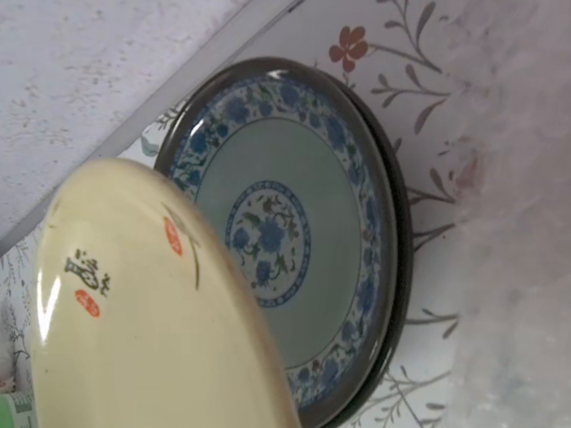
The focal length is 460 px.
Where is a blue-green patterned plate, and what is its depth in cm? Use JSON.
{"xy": [289, 227], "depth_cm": 20.1}
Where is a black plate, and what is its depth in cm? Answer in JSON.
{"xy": [397, 247], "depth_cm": 15.6}
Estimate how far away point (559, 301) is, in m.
0.141
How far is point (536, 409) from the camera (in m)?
0.145
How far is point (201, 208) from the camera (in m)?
0.235
